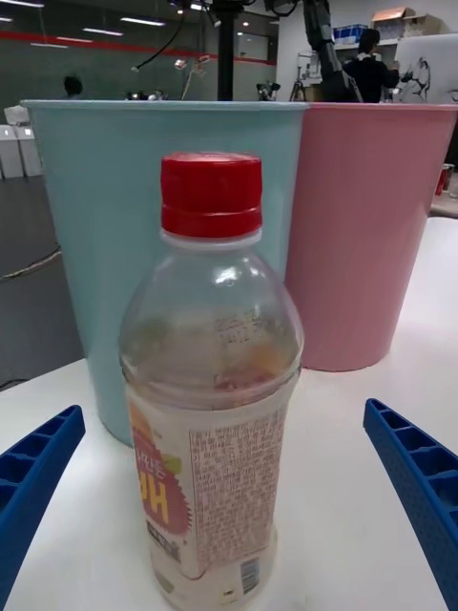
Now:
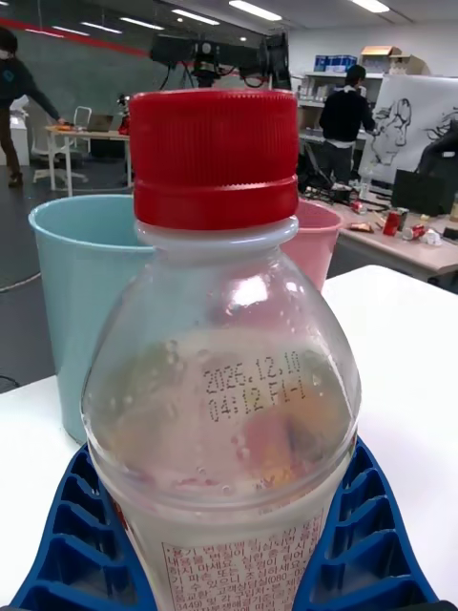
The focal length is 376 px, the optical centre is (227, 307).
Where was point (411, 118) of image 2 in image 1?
[430, 81]
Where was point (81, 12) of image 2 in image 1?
[83, 17]
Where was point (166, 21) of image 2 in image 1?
[168, 16]
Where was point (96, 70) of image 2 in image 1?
[102, 73]
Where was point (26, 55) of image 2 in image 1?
[33, 67]
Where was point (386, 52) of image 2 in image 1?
[399, 15]
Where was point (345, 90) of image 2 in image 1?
[360, 58]
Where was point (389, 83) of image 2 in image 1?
[405, 47]
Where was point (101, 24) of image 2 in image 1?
[103, 28]
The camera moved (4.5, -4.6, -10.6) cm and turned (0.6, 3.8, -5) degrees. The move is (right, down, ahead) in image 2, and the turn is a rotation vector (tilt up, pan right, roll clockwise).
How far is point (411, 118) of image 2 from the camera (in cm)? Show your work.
In image 1: (430, 81)
Lens distortion: small
Without the rotation = (430, 81) rotated by (-0.6, -3.8, 5) degrees = (416, 111)
Shift in y = 111 − 118 = -7 px, too small to triangulate
Depth ≈ 558.6 cm
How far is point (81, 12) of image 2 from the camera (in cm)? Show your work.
In image 1: (83, 17)
Lens distortion: small
Without the rotation = (83, 17) rotated by (-0.6, -3.8, 5) degrees = (81, 3)
Shift in y = 3 − 12 = -9 px, too small to triangulate
Depth ≈ 584.2 cm
